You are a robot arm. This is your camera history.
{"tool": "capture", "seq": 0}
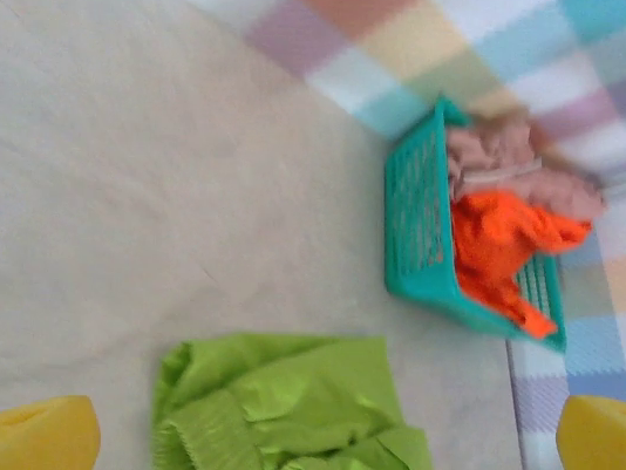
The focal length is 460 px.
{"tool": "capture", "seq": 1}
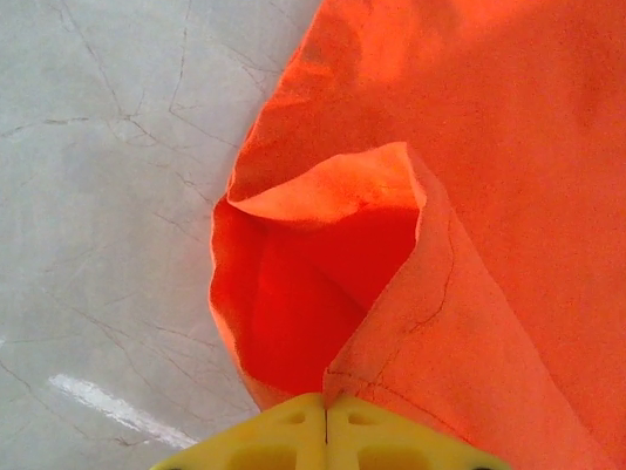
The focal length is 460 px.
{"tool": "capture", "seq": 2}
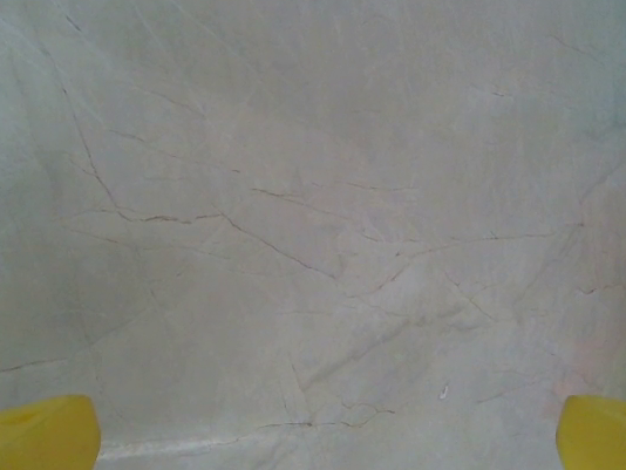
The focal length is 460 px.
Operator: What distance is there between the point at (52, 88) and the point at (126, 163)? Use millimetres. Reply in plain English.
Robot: Estimated: 30 mm.
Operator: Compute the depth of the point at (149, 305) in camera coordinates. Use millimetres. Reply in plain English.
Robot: Its depth is about 163 mm.
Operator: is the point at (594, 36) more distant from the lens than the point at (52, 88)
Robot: yes
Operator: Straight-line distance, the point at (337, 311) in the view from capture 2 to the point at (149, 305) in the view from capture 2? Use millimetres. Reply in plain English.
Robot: They're about 82 mm apart.
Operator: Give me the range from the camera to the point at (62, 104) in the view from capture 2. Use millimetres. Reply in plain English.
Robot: Approximately 143 mm.
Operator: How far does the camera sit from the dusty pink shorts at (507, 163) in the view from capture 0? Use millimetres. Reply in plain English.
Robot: 560 mm.
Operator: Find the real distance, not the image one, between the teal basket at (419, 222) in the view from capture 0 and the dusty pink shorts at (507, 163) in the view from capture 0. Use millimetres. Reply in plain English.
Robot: About 145 mm, straight-line.
